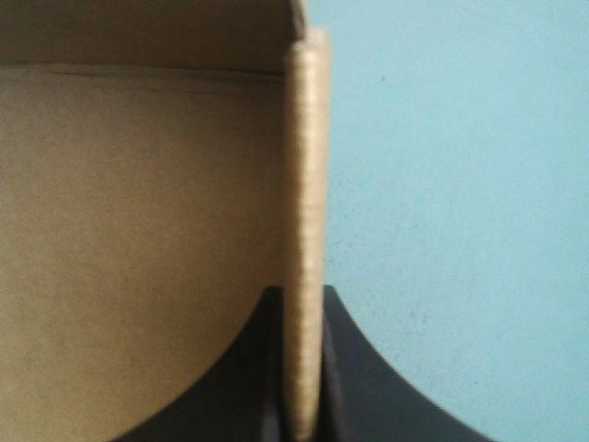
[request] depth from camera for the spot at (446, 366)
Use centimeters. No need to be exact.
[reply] 35 cm
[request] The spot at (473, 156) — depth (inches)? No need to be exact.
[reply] 15 in
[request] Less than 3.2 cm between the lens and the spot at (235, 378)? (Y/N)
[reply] N
